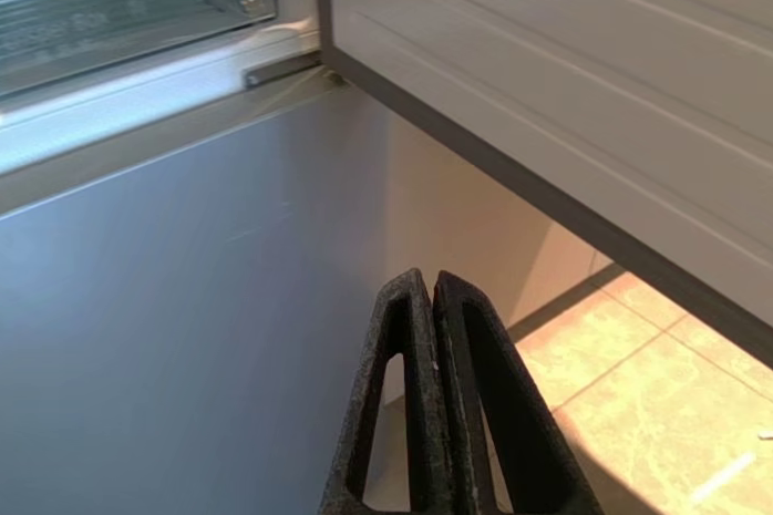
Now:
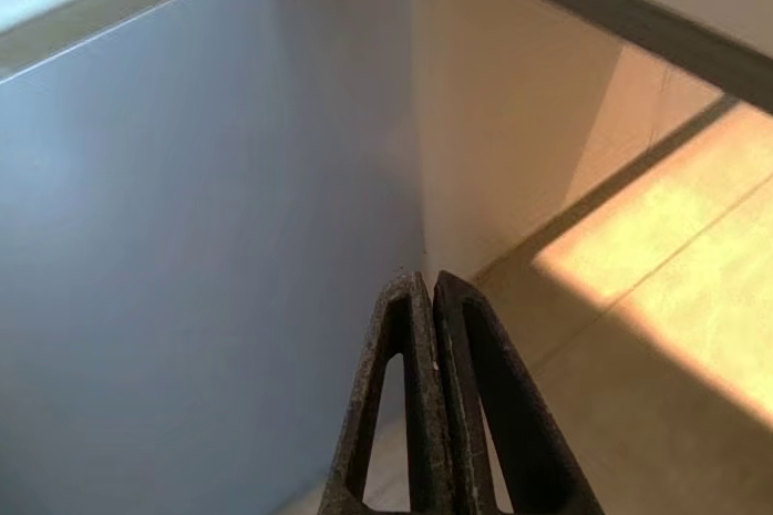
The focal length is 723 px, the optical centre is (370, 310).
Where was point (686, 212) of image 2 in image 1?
[617, 336]
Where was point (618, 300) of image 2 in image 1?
[553, 411]
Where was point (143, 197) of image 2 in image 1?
[153, 293]
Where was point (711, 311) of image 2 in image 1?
[635, 427]
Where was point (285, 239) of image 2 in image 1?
[265, 336]
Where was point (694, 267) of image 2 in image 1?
[622, 386]
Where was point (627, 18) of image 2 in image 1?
[551, 203]
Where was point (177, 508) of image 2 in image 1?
out of view
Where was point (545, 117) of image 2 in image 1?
[496, 246]
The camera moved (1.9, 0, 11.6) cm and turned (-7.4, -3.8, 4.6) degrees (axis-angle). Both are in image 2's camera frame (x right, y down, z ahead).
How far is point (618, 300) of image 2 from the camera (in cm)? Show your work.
In image 1: (553, 411)
Lens distortion: small
Corrected for the turn = (553, 411) rotated by (7.4, 3.8, -4.6) degrees = (607, 301)
Disparity in x = 607 − 618 = -11 px
Pixels from centre = 607 − 370 = 237 px
Depth = (focal length × move right − pixels from centre × move ahead) / disparity = (723 × 1.9 − 237 × 11.6) / (-11) = (1373.7 − 2749.2) / (-11) = -1375.5 / (-11) = 125.0 cm
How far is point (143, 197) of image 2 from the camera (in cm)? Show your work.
In image 1: (153, 293)
Lens distortion: small
Corrected for the turn = (153, 293) rotated by (7.4, 3.8, -4.6) degrees = (198, 215)
Disparity in x = 198 − 143 = 55 px
Pixels from centre = 198 − 370 = -172 px
Depth = (focal length × move right − pixels from centre × move ahead) / disparity = (723 × 1.9 − (-172) × 11.6) / 55 = (1373.7 − (-1995.2)) / 55 = 3368.9 / 55 = 61.3 cm
